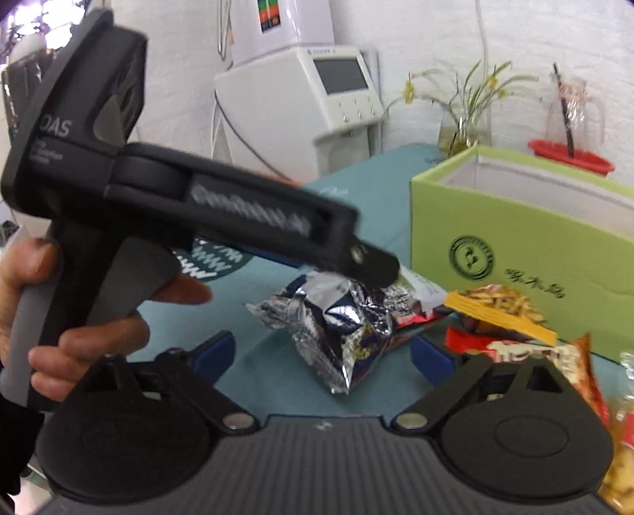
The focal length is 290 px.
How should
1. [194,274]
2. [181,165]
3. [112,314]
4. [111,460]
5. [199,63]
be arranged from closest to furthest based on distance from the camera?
[111,460], [181,165], [112,314], [194,274], [199,63]

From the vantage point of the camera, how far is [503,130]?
1.748 feet

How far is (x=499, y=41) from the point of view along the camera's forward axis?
1.365ft

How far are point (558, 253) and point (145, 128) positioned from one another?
3.338 ft

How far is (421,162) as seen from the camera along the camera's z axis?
1.796 feet

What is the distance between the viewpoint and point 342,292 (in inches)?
6.28

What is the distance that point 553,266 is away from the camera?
0.148 meters

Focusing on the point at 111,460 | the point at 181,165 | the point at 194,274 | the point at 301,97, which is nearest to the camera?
the point at 111,460

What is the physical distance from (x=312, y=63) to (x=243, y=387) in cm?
63.4

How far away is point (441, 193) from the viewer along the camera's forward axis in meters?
0.186

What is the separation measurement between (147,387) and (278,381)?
4.61 inches

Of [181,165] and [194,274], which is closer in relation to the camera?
[181,165]

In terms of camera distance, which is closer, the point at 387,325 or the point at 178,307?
the point at 387,325

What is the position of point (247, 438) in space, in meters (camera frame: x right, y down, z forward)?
(-0.016, 0.035, 0.050)

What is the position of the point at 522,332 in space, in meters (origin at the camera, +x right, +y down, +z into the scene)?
(0.101, 0.035, 0.126)

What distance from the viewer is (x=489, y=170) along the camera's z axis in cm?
28.4

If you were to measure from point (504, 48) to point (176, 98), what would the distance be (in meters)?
0.936

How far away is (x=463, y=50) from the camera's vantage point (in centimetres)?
48.5

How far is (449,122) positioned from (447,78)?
0.551 ft

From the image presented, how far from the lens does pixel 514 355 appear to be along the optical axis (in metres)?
0.127

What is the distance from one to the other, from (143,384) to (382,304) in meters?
0.124

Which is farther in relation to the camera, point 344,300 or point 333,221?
point 344,300

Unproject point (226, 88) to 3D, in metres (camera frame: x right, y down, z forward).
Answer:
(-0.302, -0.525, 0.729)
